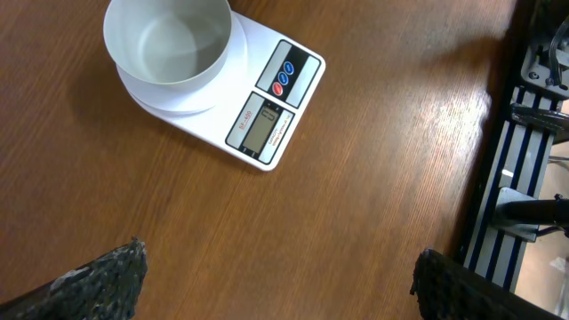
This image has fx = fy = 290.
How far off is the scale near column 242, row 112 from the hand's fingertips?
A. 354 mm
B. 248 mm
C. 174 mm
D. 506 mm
B
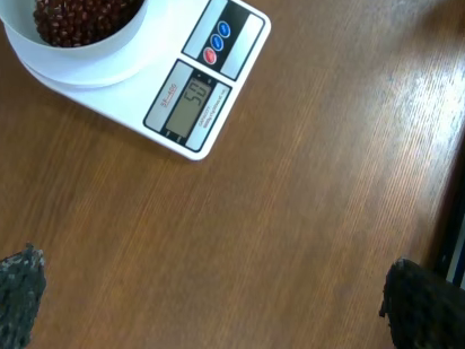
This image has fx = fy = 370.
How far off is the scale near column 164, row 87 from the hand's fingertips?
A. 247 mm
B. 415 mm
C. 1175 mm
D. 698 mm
A
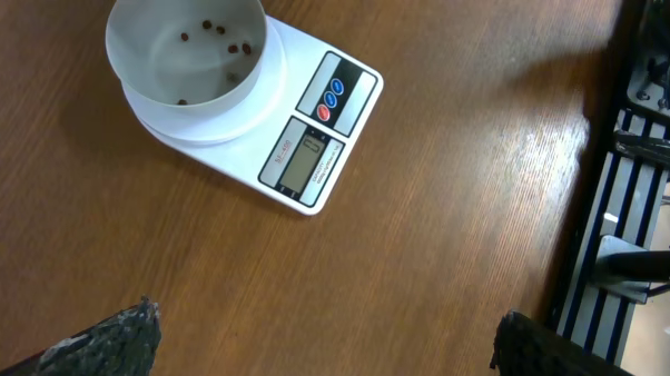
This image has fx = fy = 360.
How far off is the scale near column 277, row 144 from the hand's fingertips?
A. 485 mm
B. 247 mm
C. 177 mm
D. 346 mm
B
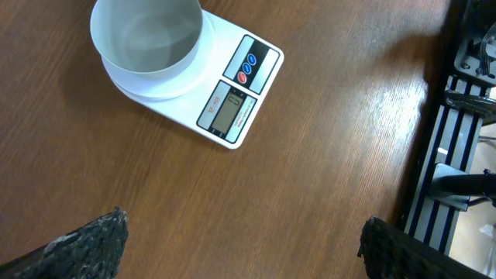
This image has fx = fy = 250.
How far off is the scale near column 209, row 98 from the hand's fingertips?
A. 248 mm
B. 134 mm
A
